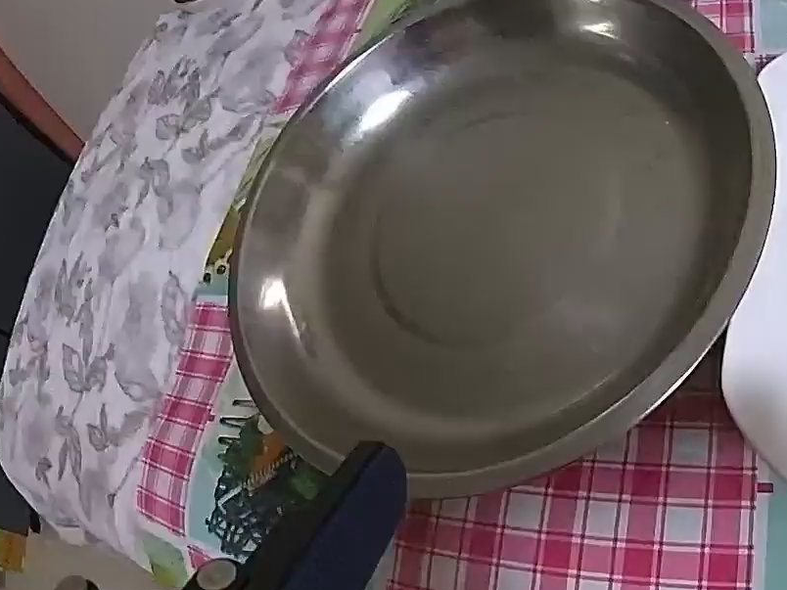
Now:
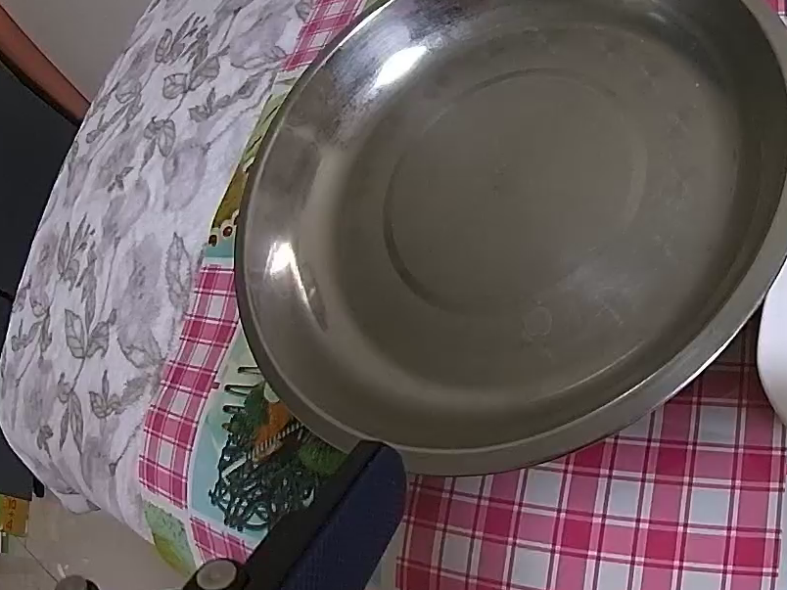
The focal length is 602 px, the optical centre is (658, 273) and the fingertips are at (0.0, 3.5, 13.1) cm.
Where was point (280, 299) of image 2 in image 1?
[272, 333]
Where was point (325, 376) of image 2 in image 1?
[316, 405]
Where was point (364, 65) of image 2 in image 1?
[350, 108]
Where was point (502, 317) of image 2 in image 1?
[485, 348]
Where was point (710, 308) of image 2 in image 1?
[678, 335]
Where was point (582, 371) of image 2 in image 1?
[562, 397]
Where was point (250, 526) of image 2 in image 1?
[246, 552]
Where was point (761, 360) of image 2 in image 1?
[726, 384]
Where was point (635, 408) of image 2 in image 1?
[609, 429]
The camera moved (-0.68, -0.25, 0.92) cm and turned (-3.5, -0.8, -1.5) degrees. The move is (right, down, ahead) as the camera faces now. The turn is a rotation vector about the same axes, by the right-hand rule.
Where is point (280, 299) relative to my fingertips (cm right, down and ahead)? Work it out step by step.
Same point in image 1: (272, 333)
Lens distortion: too large to triangulate
Depth by eye ≈ 20.3 cm
Right of the camera ≈ -14.9 cm
Down from the camera ≈ 1.0 cm
Offset = (right, down, depth) − fingertips = (-14.9, 1.0, 20.3) − (0.0, 3.5, 13.1) = (-14.9, -2.5, 7.2) cm
If I closed now, would that point be between the fingertips? no
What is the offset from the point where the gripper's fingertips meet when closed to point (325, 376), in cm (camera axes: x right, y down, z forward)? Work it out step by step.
Same point in image 1: (316, 405)
Lens distortion: too large to triangulate
Depth by eye ≈ 19.0 cm
Right of the camera ≈ -12.0 cm
Down from the camera ≈ 3.7 cm
Offset = (right, down, depth) − fingertips = (-12.0, 3.7, 19.0) − (0.0, 3.5, 13.1) = (-12.0, 0.2, 5.9) cm
If I closed now, would that point be between the fingertips? no
